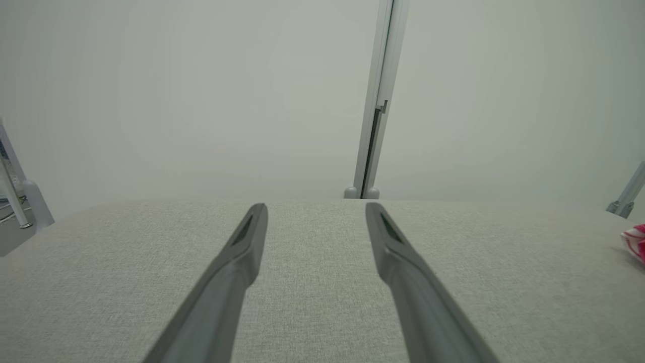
distance camera the point at column 136, row 49
(in cm) Leave out the unit.
55.2

Which of these is closer to the viewer: the point at column 378, row 227 or the point at column 152, row 174?
point at column 378, row 227

Find the distance between the point at column 267, row 57 and the point at column 256, row 235. (in cm) Leave out the unit.
61.7

What is the depth value of the point at column 448, row 283 (cm)? Leave out the unit.
26.1

